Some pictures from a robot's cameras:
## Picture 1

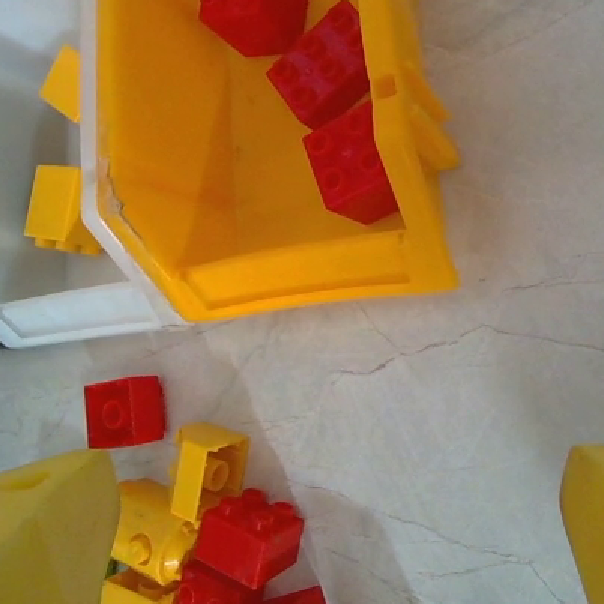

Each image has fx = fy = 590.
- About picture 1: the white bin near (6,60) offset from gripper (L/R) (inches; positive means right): -7.0
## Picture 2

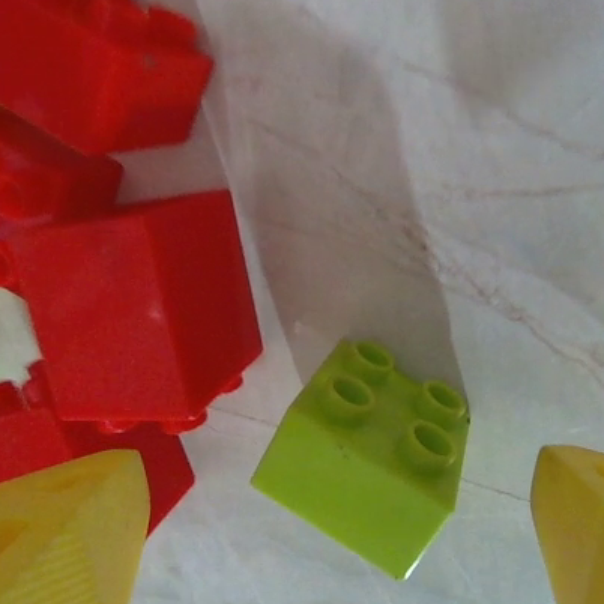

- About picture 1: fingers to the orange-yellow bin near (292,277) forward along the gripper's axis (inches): 5.1
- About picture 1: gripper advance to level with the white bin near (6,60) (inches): 10.3
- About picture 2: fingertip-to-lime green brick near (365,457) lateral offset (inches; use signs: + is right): +0.2
